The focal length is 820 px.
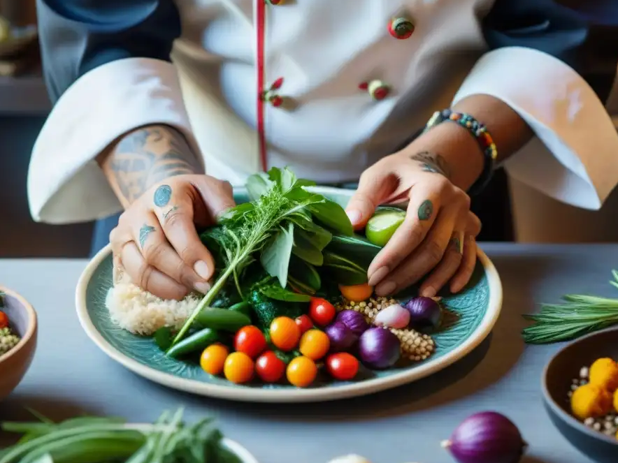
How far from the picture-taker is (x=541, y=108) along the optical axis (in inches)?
50.3

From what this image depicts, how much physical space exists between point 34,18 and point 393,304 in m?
2.12

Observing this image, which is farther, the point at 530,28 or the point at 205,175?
the point at 530,28

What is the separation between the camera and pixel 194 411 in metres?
0.86

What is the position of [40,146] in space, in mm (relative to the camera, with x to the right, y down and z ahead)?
(-428, -136, 1307)

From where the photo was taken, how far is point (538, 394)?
894 mm

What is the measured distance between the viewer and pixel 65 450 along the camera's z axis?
0.66 metres

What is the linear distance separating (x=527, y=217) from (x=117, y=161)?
188cm

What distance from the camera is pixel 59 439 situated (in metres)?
0.67

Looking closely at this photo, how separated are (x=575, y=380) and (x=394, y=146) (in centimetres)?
69

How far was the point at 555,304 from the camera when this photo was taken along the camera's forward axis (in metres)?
1.09

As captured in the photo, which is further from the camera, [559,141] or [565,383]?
[559,141]

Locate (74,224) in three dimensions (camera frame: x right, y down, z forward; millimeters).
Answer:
(-786, -23, 2743)

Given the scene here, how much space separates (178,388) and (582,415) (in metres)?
0.41

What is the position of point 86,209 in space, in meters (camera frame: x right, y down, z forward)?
(-0.38, -0.04, 1.39)

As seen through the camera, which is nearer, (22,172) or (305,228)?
(305,228)

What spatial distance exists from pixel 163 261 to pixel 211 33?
51 centimetres

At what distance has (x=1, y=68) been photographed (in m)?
2.40

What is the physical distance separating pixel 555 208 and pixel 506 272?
1.66m

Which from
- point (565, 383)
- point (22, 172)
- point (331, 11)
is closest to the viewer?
point (565, 383)

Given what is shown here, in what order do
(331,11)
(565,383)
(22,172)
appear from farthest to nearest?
(22,172) → (331,11) → (565,383)

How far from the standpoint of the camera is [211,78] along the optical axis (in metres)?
1.42

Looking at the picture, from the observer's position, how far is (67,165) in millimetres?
1271
